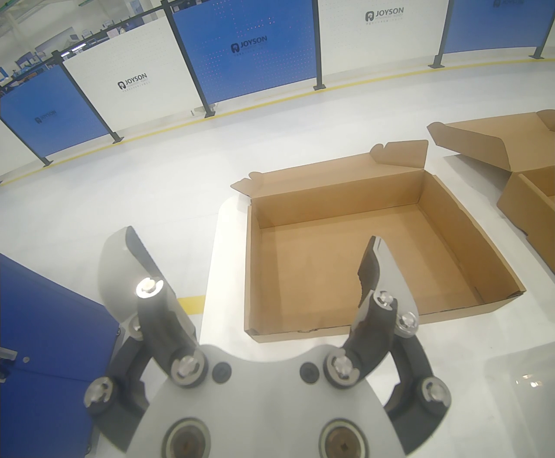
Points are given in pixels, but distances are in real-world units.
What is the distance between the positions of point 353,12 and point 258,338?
3.229 metres

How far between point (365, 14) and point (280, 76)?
112.3cm

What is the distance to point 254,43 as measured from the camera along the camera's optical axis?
2293 millimetres

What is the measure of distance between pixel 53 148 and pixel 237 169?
3424 mm

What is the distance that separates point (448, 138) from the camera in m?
0.442

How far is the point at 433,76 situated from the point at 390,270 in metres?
3.504

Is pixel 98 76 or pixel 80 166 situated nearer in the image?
pixel 98 76

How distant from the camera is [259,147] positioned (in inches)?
79.68

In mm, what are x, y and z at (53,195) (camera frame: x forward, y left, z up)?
(2359, 2613, 403)

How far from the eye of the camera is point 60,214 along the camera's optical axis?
2.023 meters

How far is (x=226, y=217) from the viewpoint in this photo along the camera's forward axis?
463mm

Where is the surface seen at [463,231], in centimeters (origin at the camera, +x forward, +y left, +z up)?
(27.9, -27.5, -0.4)

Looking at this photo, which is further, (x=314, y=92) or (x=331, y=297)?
(x=314, y=92)

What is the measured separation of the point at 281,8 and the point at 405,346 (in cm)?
307.6

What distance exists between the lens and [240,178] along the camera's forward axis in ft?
5.847

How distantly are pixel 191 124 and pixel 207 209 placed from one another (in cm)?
183.9

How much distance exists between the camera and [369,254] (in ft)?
0.341

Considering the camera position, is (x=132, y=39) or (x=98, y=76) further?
(x=98, y=76)

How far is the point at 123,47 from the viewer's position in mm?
2205

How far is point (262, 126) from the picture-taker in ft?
7.561

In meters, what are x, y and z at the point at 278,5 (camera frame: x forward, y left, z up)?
(2.018, -0.102, 2.332)

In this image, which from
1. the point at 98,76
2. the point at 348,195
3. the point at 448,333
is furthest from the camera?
the point at 98,76

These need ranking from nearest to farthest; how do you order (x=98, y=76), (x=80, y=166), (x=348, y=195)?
(x=348, y=195) → (x=98, y=76) → (x=80, y=166)
